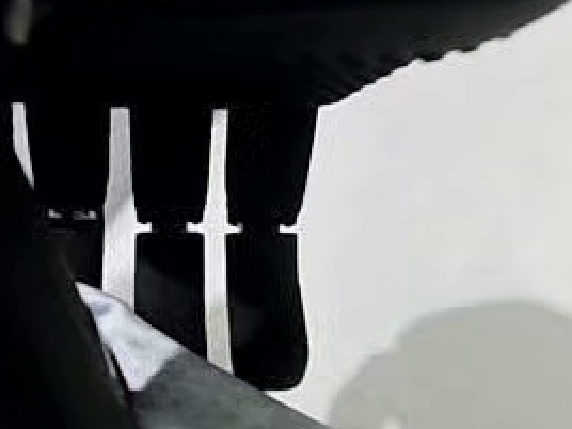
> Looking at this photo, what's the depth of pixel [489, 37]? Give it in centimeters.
That's 8 centimetres.
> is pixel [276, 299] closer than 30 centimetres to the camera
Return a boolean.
true
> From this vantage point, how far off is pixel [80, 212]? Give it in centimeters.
It's 15 centimetres away.
